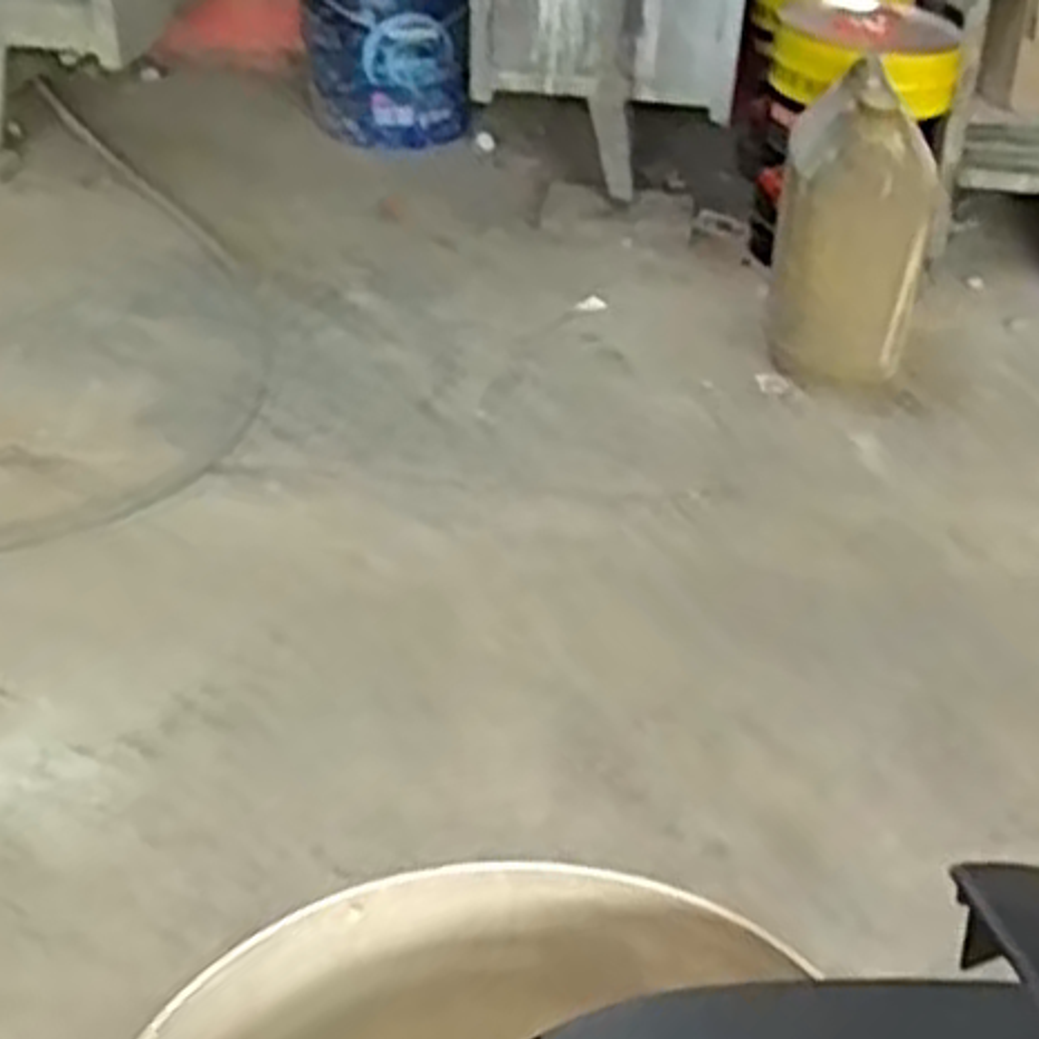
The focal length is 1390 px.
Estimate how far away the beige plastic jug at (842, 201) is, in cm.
174.7
